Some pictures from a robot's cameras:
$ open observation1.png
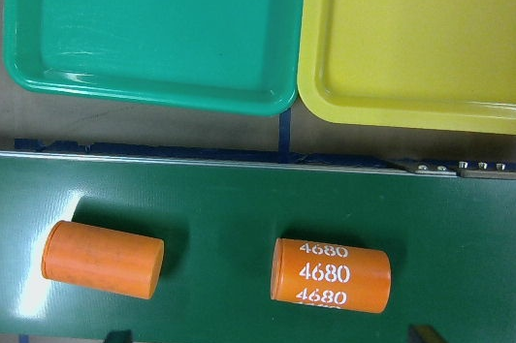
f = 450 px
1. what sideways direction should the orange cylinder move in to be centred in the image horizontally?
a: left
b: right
b
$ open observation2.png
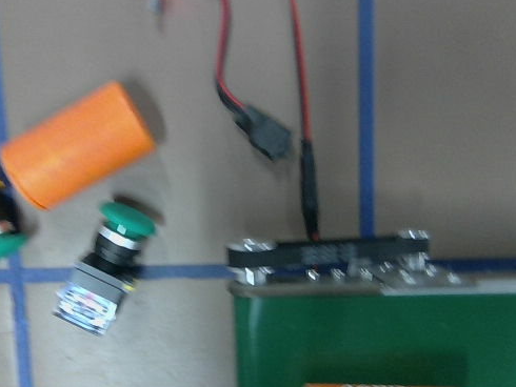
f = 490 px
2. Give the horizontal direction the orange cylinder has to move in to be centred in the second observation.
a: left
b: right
b
